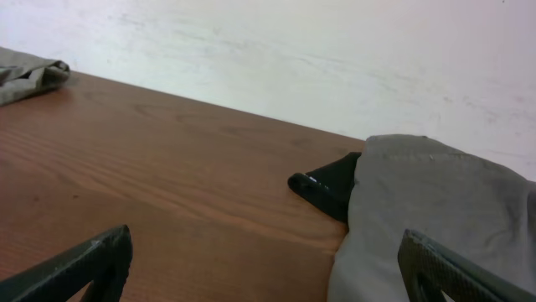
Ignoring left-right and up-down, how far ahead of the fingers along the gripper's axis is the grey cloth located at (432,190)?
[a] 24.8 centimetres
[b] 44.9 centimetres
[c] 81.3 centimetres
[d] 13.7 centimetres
[a] 24.8 centimetres
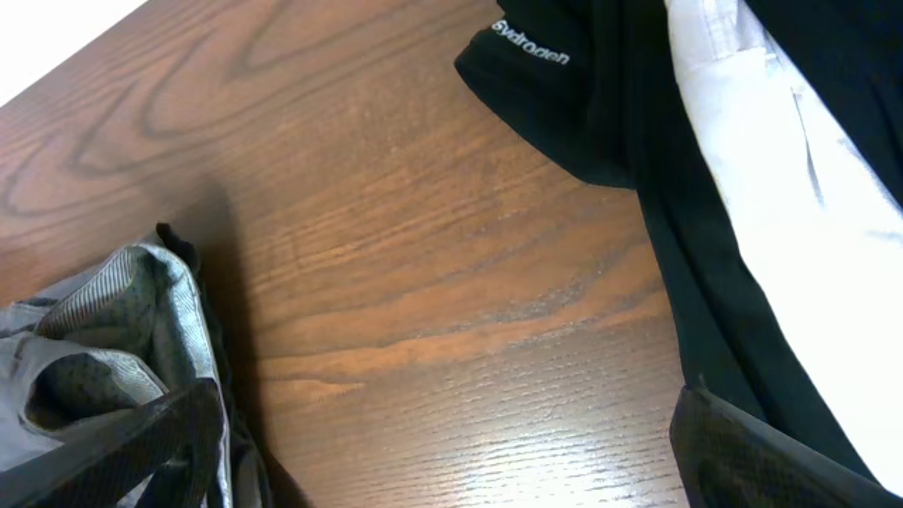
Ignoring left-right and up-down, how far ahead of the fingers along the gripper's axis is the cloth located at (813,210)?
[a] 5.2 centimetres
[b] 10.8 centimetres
[b] 10.8 centimetres
